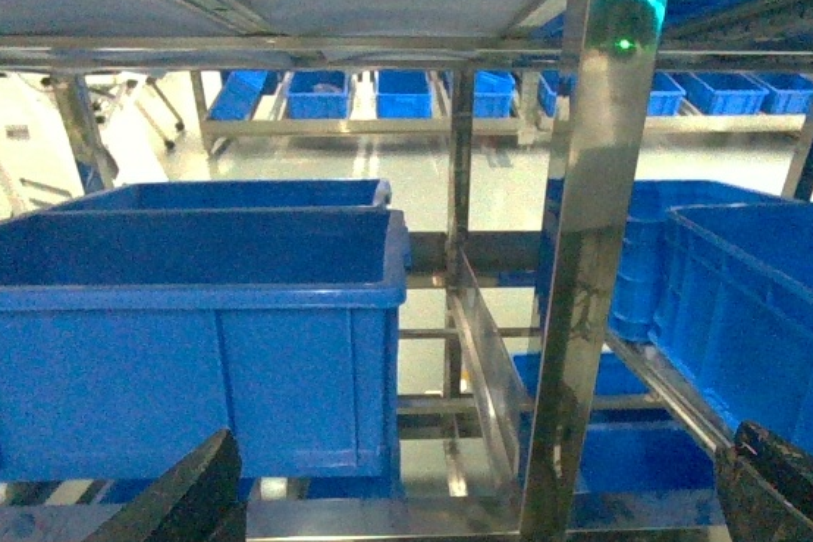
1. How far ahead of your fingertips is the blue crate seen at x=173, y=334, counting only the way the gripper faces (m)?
0.295 m
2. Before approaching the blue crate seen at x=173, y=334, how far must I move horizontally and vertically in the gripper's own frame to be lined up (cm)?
20.2 cm left, then 17.3 cm down
